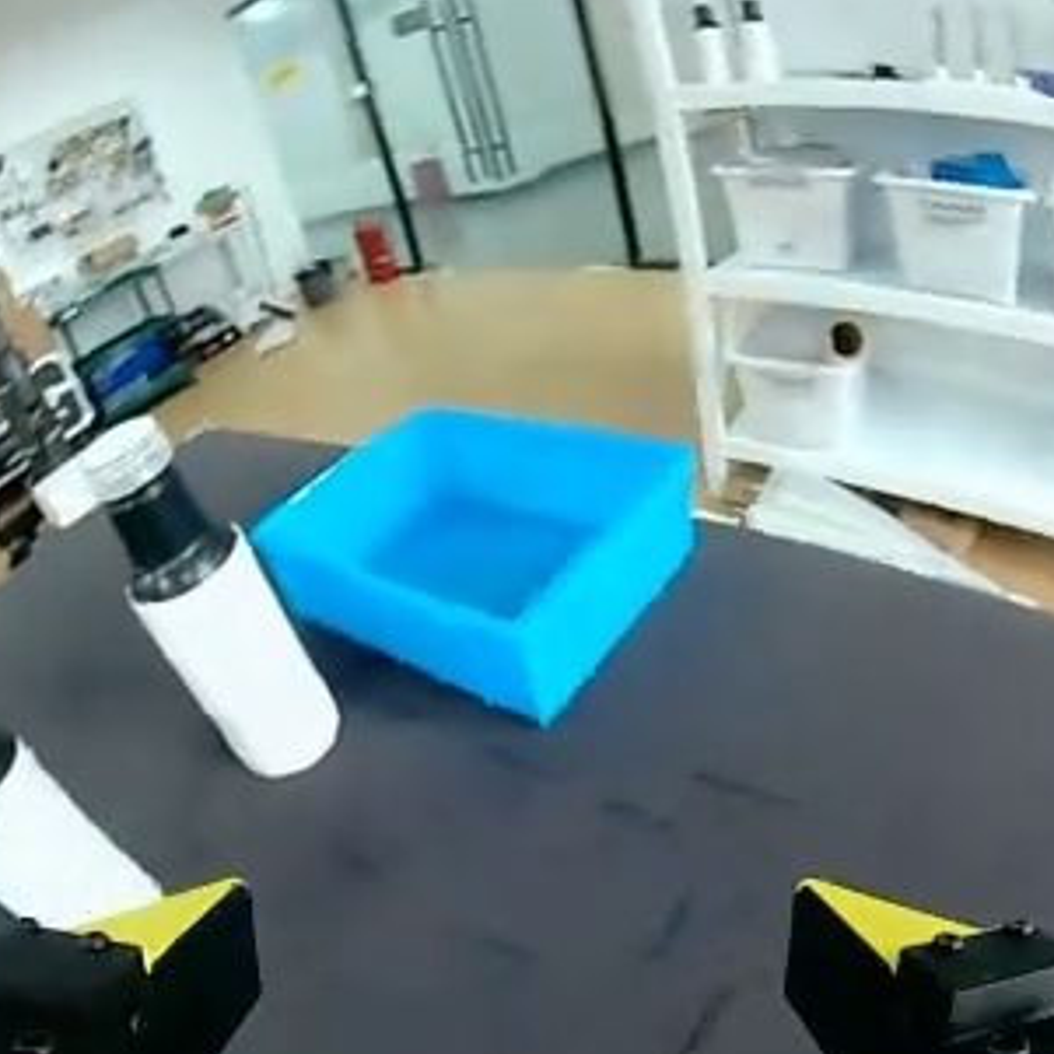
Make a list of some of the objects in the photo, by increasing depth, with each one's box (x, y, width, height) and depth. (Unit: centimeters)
- white bottle: [81, 420, 259, 357], 29.9 cm
- blue plastic bin: [256, 410, 437, 315], 48.1 cm
- white plastic basket: [875, 175, 158, 130], 101.4 cm
- white bottle: [693, 4, 39, 80], 108.2 cm
- white plastic basket: [711, 161, 147, 112], 124.2 cm
- white plastic basket: [732, 354, 133, 98], 151.1 cm
- red fire extinguisher: [354, 221, 49, 63], 405.7 cm

